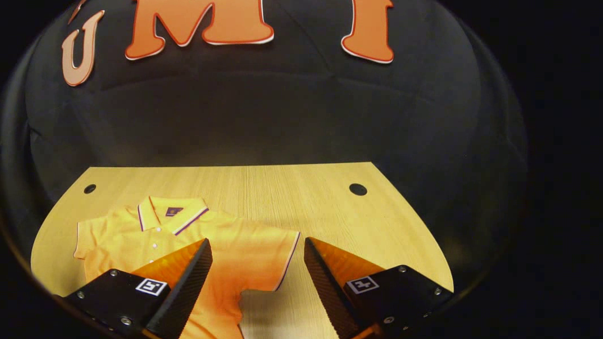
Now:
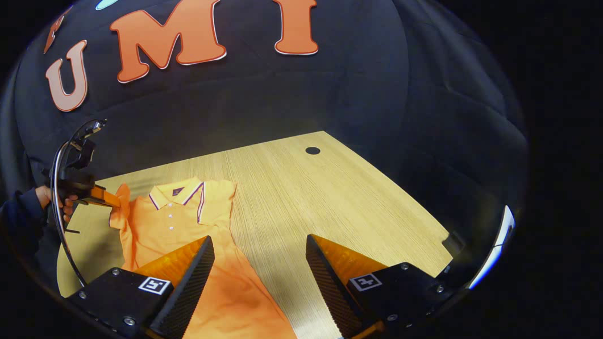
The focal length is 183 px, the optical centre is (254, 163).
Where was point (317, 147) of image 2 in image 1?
[364, 185]
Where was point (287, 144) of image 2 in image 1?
[328, 173]
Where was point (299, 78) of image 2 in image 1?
[362, 91]
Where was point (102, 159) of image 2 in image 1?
[99, 145]
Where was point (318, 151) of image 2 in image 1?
[364, 191]
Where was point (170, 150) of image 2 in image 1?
[179, 152]
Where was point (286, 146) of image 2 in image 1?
[325, 176]
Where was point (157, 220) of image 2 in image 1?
[138, 246]
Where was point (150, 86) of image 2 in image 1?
[165, 67]
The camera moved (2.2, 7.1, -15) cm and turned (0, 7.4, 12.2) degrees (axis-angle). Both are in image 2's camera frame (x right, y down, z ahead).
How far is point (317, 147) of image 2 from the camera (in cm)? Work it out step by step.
Match in image 1: (364, 185)
Lens distortion: too large to triangulate
Estimated depth ≈ 64.2 cm
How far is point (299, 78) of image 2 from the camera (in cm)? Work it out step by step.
Match in image 1: (362, 91)
Lens distortion: too large to triangulate
Estimated depth ≈ 55.3 cm
